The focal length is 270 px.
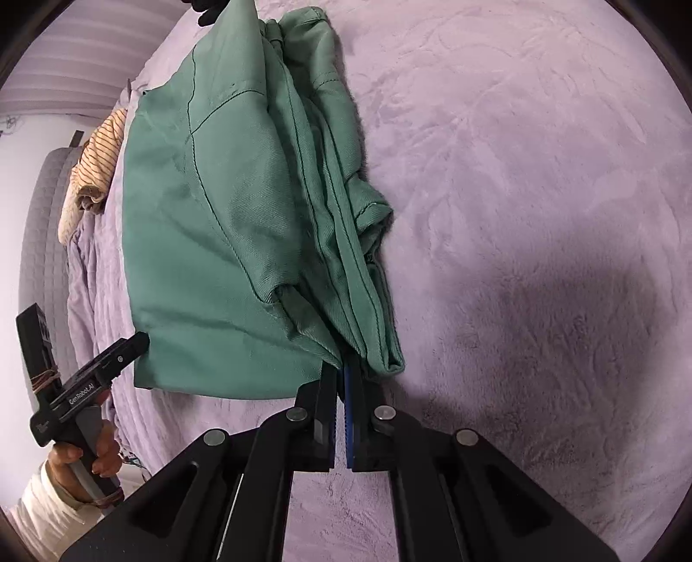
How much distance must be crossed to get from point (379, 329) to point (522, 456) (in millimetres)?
79

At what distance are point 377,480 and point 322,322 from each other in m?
0.077

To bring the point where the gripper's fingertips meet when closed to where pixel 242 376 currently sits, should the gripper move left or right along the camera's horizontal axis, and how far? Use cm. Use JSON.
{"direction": "left", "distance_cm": 5.8}

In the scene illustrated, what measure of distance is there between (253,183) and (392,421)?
0.101 meters

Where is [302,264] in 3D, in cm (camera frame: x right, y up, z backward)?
(-1.5, 1.2, -10.8)

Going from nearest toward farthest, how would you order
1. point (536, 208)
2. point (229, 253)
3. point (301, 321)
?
1. point (536, 208)
2. point (301, 321)
3. point (229, 253)

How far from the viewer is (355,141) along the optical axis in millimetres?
106

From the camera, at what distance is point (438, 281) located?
92 millimetres

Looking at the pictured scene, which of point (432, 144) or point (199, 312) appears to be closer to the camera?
point (432, 144)

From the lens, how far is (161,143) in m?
0.177

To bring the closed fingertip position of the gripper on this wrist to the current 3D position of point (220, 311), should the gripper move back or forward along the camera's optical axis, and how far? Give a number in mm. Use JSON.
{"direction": "forward", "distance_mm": 23}

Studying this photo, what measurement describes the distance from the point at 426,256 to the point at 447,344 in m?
0.033

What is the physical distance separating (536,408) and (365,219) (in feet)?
0.320

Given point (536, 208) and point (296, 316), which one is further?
point (296, 316)

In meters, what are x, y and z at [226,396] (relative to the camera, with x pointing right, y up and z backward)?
(-0.073, -0.067, -0.155)

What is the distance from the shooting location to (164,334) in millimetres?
177

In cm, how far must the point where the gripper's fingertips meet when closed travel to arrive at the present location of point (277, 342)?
3.5

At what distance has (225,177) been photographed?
0.332 feet

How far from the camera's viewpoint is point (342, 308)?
0.112 m

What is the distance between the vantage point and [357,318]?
0.354ft

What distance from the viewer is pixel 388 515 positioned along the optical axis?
3.63 inches

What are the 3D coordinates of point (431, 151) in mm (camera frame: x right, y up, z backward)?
(37, 57, -90)

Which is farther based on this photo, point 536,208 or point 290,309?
point 290,309

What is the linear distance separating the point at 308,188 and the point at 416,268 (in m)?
0.056

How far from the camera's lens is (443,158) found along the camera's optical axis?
3.44 inches

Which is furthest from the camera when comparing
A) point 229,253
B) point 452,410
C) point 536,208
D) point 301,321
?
point 229,253

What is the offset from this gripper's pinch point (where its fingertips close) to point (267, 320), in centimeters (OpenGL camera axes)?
(-3.8, 2.3, -0.6)
